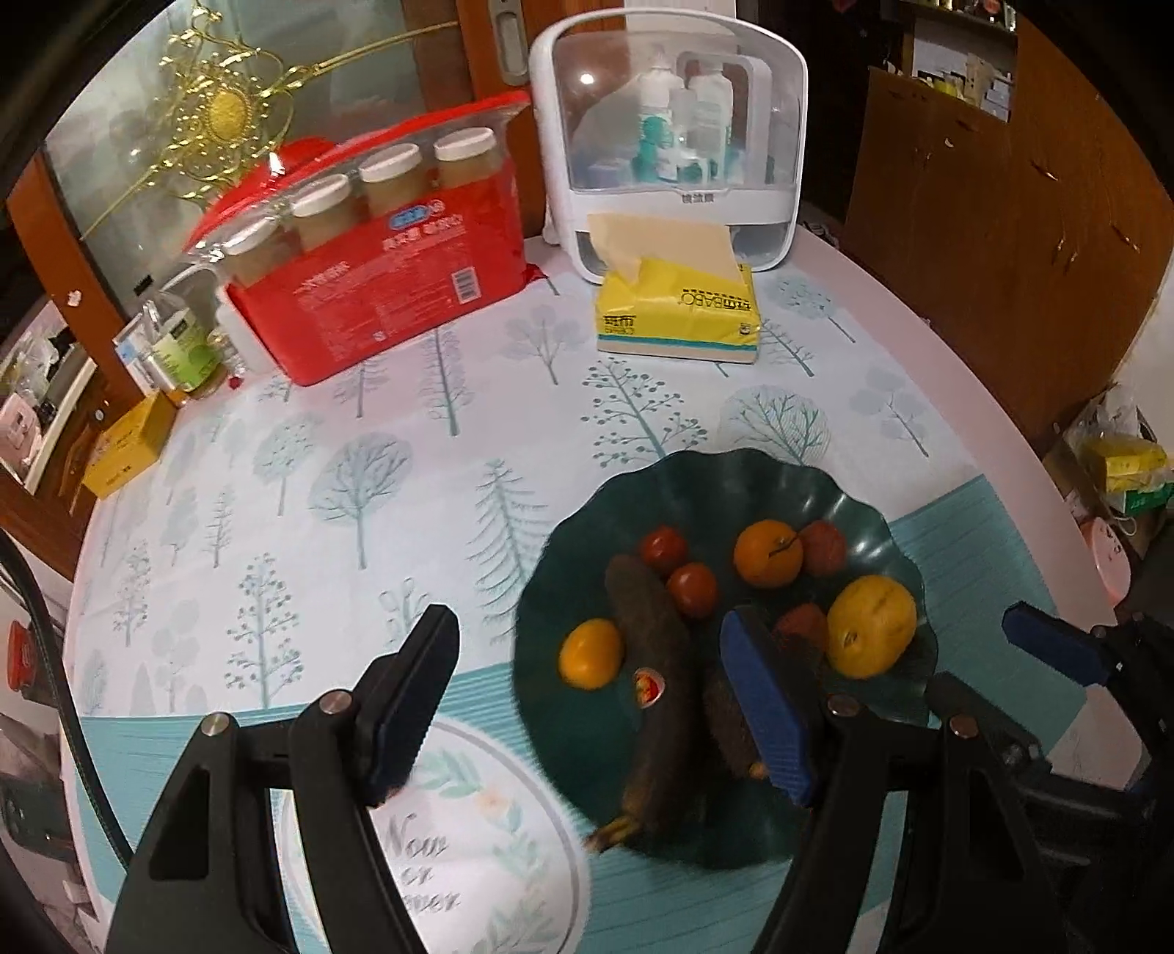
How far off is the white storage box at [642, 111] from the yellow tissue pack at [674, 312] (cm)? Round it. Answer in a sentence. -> The distance of the yellow tissue pack at [674, 312] from the white storage box at [642, 111] is about 26 centimeters.
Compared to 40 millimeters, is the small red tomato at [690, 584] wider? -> Nope
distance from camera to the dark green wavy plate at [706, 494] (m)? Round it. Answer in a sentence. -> Along the camera's viewing axis, the dark green wavy plate at [706, 494] is 0.27 meters out.
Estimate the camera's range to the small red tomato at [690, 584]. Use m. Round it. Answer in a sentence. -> From the lens, the small red tomato at [690, 584] is about 0.23 meters away.
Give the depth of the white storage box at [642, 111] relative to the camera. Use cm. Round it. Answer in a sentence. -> Seen from the camera, the white storage box at [642, 111] lies at a depth of 34 centimeters.
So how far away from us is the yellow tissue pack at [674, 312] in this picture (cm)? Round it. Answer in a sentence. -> The yellow tissue pack at [674, 312] lies at roughly 32 centimeters from the camera.
